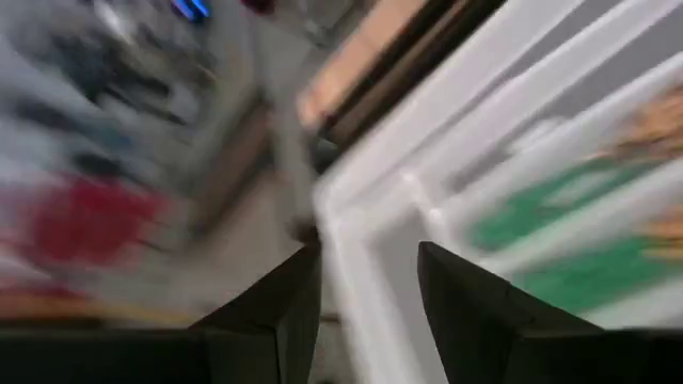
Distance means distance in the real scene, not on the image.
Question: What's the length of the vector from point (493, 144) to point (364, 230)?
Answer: 16.1 centimetres

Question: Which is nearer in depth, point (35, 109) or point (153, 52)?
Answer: Point (35, 109)

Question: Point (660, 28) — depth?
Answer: 23.6 centimetres

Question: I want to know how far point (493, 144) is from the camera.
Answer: 31.4 centimetres

